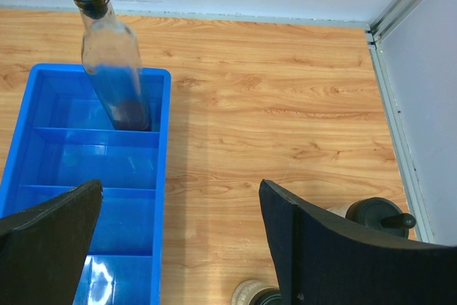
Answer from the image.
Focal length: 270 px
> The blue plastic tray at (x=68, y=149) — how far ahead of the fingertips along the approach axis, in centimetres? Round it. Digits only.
20
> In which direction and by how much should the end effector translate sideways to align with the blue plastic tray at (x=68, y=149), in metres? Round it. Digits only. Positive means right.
-0.19
